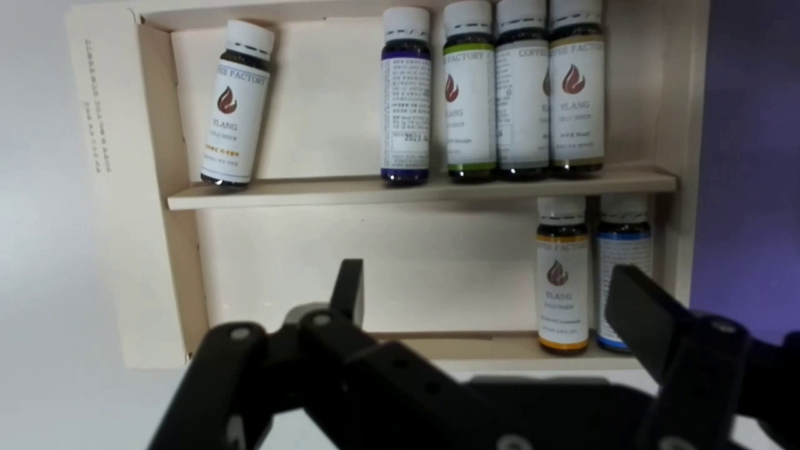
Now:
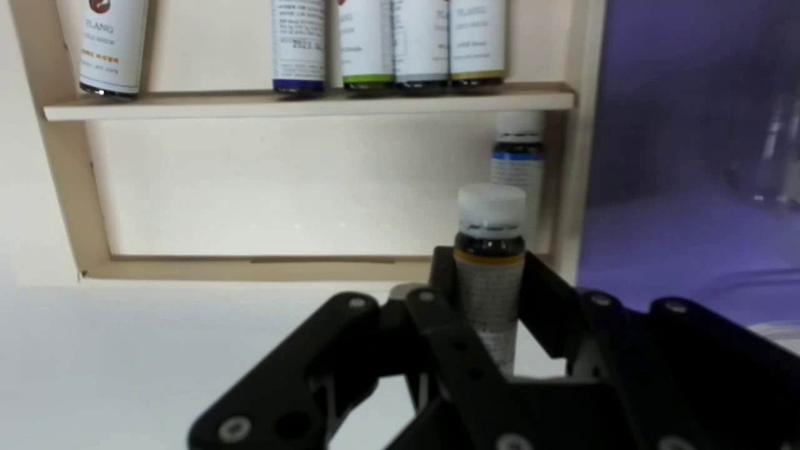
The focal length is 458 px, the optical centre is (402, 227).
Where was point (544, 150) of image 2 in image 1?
[651, 229]
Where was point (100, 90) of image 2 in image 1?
[218, 180]
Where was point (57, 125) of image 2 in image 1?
[177, 214]
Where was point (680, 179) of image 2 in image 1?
[783, 254]
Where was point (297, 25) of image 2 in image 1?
[409, 121]
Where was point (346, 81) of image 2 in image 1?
[452, 169]
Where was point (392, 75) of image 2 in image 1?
[497, 163]
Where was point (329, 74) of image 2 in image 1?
[432, 162]
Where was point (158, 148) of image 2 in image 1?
[263, 231]
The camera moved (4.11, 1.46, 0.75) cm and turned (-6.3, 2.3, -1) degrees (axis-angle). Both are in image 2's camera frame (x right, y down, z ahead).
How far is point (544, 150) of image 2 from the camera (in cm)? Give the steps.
Match in image 1: (651, 229)
Lens distortion: small
Corrected for the turn = (651, 229) rotated by (6.3, -2.3, 1) degrees = (629, 183)
Shift in x = 629 - 544 = 85 px
Pixels from centre = 629 - 402 = 227 px
Depth = (focal length · move right - pixels from centre · move ahead) / shift = (458 · 4.11 - 227 · 0.75) / 85 = (1882.38 - 170.25) / 85 = 1712.13 / 85 = 20.1 cm
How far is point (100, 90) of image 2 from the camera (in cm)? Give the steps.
Match in image 1: (218, 180)
Lens distortion: small
Corrected for the turn = (218, 180) rotated by (6.3, -2.3, 1) degrees = (194, 124)
Shift in x = 194 - 100 = 94 px
Pixels from centre = 194 - 402 = -208 px
Depth = (focal length · move right - pixels from centre · move ahead) / shift = (458 · 4.11 - (-208) · 0.75) / 94 = (1882.38 - (-156)) / 94 = 2038.38 / 94 = 21.7 cm
